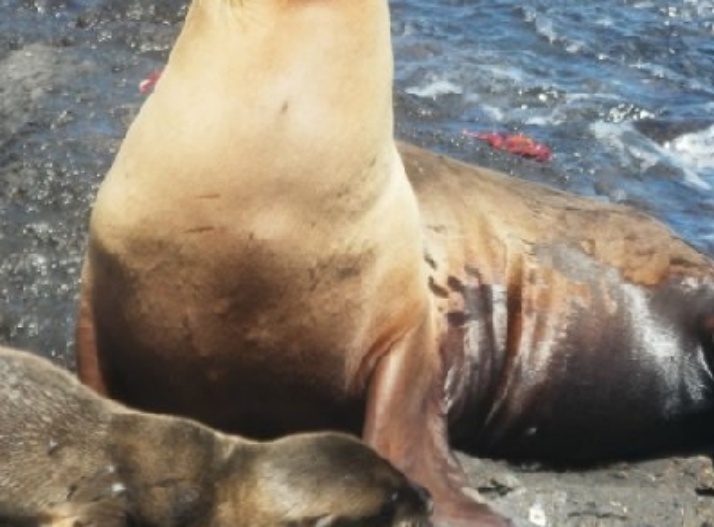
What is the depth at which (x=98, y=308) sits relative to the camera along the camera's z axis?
525 cm

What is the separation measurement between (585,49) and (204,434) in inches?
281

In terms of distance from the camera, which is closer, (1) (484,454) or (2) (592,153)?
(1) (484,454)

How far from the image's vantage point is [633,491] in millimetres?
5306

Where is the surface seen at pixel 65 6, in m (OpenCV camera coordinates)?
(-1.63, -1.43, 10.64)

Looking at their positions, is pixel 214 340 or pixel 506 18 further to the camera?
pixel 506 18

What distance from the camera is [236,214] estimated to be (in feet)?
16.4

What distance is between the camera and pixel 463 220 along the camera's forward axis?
19.2 feet

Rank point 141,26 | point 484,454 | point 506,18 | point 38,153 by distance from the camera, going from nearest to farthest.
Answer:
1. point 484,454
2. point 38,153
3. point 141,26
4. point 506,18

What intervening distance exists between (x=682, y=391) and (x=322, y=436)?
1.51m

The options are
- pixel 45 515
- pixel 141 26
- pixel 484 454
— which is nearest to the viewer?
pixel 45 515

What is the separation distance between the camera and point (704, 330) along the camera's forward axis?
5.85 m

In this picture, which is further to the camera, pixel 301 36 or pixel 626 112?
pixel 626 112

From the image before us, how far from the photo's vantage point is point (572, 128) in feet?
33.9

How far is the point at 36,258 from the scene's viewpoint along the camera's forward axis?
6.70 m

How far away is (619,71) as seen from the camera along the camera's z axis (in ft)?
37.0

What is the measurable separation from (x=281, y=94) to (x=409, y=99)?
437 cm

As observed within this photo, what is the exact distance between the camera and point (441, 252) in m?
5.72

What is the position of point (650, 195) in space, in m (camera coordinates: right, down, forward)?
(1.50, -0.35, 9.77)

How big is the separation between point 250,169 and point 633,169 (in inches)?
208

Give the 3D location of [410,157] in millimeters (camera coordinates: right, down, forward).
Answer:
(172, -339, 6101)

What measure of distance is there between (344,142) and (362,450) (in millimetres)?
911

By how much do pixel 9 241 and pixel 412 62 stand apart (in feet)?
15.0
